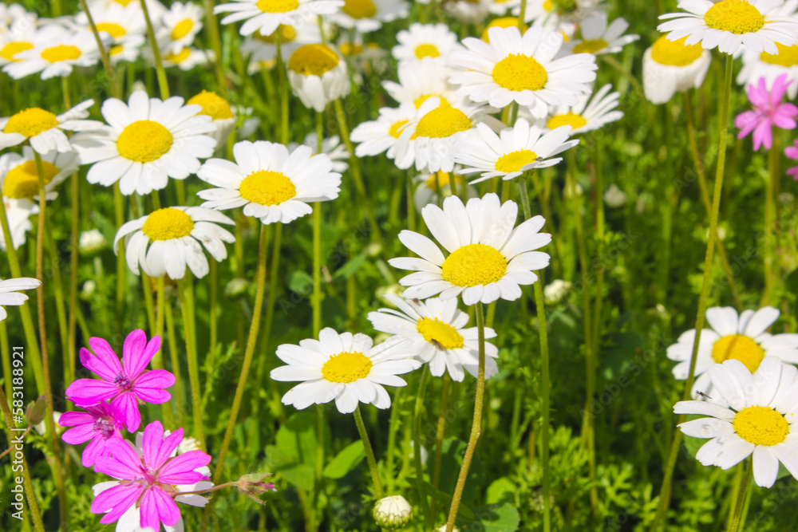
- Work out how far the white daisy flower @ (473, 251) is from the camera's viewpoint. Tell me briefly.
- From the lens, the white daisy flower @ (473, 251) is about 23.7cm away.
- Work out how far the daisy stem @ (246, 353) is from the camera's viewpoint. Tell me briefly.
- From the lens, the daisy stem @ (246, 353) is about 25.6cm away.
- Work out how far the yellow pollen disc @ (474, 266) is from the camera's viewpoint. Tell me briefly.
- From the lens, the yellow pollen disc @ (474, 266) is about 23.3cm away.
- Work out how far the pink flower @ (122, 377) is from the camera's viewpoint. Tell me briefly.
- From the lens, the pink flower @ (122, 377) is about 23.0cm away.
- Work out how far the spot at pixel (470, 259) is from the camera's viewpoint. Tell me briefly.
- From the lens, the spot at pixel (470, 259) is about 23.5cm away.
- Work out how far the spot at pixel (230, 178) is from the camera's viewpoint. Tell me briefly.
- From the lens, the spot at pixel (230, 178) is about 27.1cm away.
